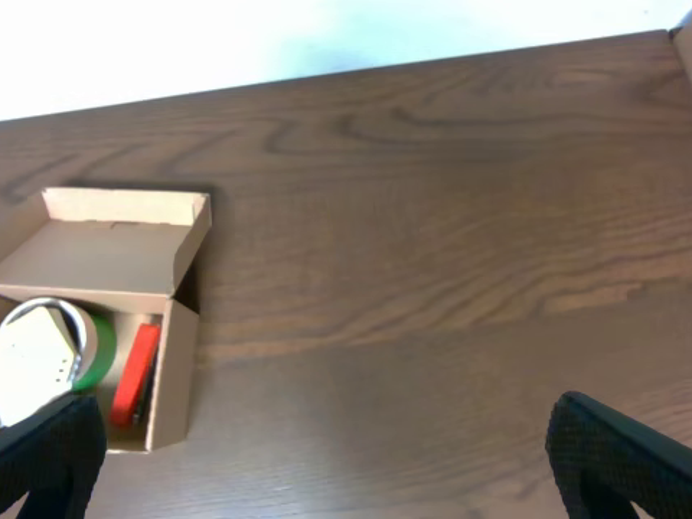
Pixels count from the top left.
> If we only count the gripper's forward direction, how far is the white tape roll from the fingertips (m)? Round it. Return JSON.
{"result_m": 0.31}
